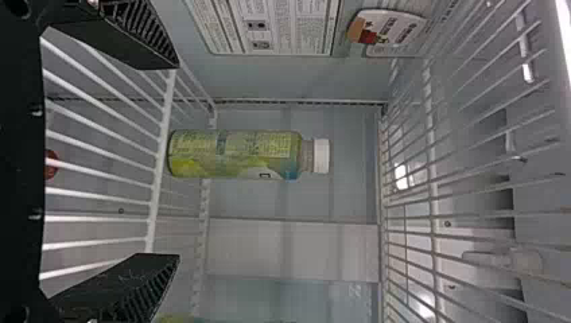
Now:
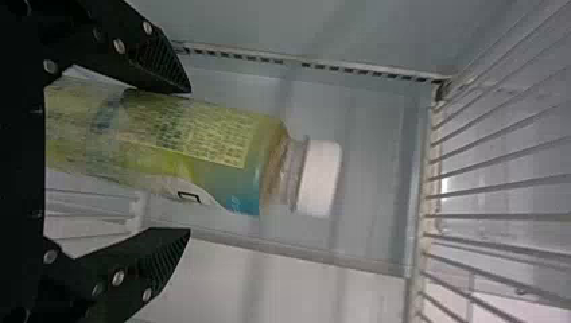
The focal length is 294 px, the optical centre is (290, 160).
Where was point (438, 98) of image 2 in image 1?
[382, 114]
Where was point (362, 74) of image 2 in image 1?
[336, 104]
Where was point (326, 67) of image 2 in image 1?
[313, 103]
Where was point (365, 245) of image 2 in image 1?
[351, 209]
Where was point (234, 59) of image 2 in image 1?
[255, 104]
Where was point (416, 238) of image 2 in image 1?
[380, 199]
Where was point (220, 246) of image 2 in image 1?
[261, 222]
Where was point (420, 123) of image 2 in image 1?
[375, 129]
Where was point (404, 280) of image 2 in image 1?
[377, 226]
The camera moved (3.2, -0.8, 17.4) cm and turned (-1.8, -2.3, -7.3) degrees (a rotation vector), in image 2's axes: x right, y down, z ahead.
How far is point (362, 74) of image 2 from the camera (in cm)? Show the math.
In image 1: (336, 104)
Lens distortion: small
Corrected for the turn = (336, 104) rotated by (1.8, 2.3, 7.3) degrees = (356, 101)
Parallax in y = 101 - 74 = 27 px
Pixels from centre = 101 - 160 = -59 px
Depth = (focal length * move down - pixels from centre * move ahead) / parallax = (294 * (-0.8) - (-59) * 17.4) / 27 = (-235.2 - (-1026.6)) / 27 = 791.4 / 27 = 29.3 cm
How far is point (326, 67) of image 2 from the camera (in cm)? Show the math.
In image 1: (313, 103)
Lens distortion: small
Corrected for the turn = (313, 103) rotated by (1.8, 2.3, 7.3) degrees = (333, 97)
Parallax in y = 97 - 67 = 30 px
Pixels from centre = 97 - 160 = -63 px
Depth = (focal length * move down - pixels from centre * move ahead) / parallax = (294 * (-0.8) - (-63) * 17.4) / 30 = (-235.2 - (-1096.2)) / 30 = 861 / 30 = 28.7 cm
